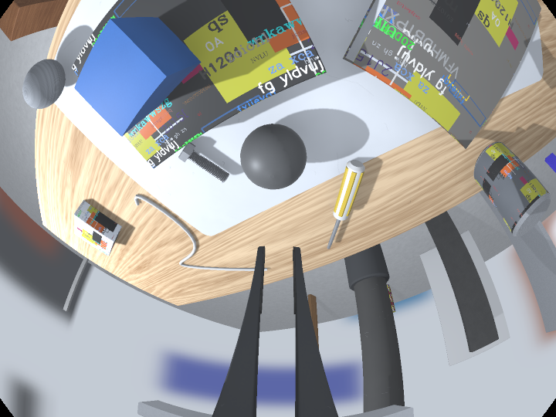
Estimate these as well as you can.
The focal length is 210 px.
Q: How far do you reckon the screwdriver at 347,193 is from the ball at 273,156 (centimetres)? A rough figure will do.
A: 10 centimeters
Q: How far off is the bolt at 202,162 from whoever took this picture (centimetres)? A rough figure will do.
A: 20 centimeters
Q: Which is nearer to us in this shot, the box at 229,68 or the point at 340,241?
A: The box at 229,68
Q: Estimate the distance between the camera and the can at 503,188. (in centimetres) A rough figure will do.
A: 14 centimeters
Q: The point at 149,134 vs the cube at 133,69: is the first one nearer the camera?
A: No
Q: how far between the can at 503,188 and the box at 229,68
(in centimetres) A rough figure will do.
A: 30 centimeters
